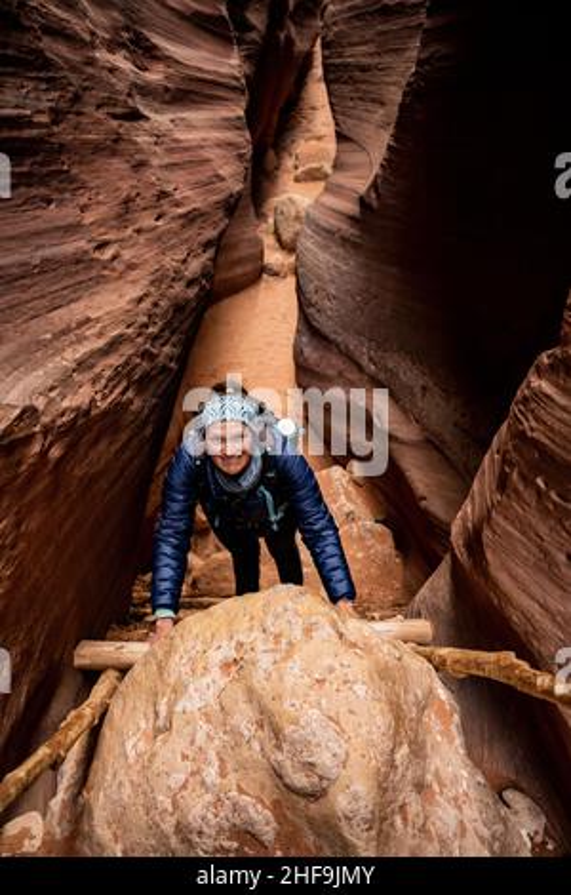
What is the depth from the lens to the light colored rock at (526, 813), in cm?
223.2
